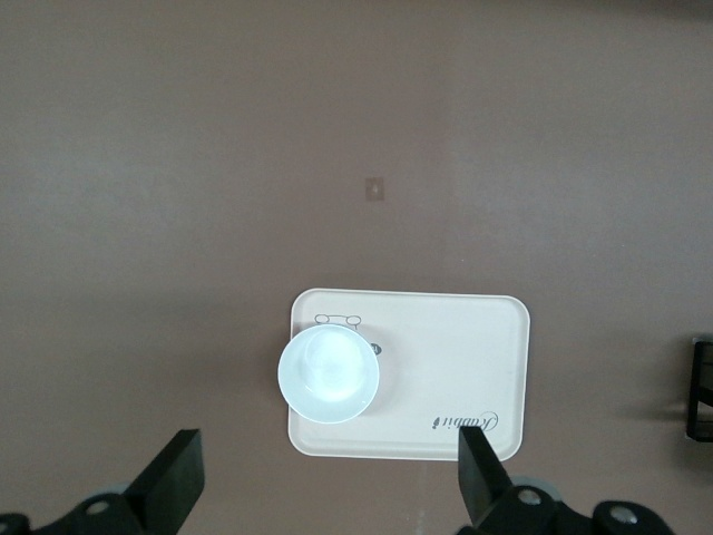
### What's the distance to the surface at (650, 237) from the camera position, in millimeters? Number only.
555

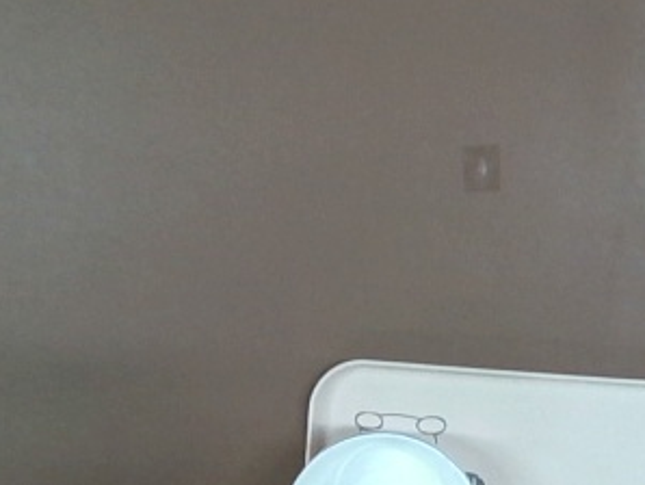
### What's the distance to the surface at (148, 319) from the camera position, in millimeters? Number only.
563

